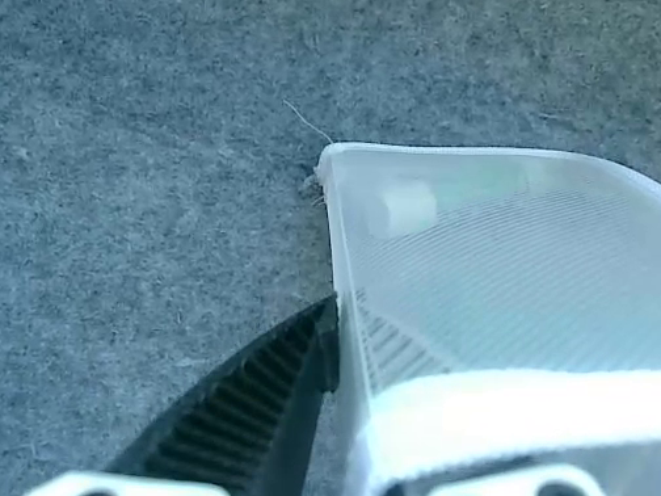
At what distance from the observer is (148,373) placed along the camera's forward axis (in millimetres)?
255

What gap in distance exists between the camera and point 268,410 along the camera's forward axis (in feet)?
0.330

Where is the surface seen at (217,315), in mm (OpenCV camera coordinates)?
(-48, 29, 255)

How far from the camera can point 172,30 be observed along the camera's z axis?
256 mm

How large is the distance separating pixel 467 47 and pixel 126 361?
0.649 feet

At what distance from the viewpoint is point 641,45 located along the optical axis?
0.253 metres

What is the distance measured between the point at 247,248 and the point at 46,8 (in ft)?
0.438

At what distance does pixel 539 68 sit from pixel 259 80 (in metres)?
0.123

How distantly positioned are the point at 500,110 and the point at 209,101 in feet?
0.414

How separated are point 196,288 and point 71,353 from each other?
5.8cm

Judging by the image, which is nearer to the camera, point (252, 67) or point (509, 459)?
point (509, 459)

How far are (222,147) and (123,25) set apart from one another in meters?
0.067

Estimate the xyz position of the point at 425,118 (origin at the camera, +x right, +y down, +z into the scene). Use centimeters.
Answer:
(4.1, -5.6, 25.4)

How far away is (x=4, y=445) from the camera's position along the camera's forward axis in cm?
25.6

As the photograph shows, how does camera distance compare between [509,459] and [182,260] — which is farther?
[182,260]

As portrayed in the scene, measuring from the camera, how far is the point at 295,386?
108mm

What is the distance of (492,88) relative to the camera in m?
0.254

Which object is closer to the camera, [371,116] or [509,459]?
[509,459]

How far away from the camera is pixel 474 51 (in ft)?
0.833

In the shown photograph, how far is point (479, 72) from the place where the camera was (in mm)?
254

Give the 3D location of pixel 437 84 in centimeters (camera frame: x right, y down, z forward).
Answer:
(4.7, -7.1, 25.4)
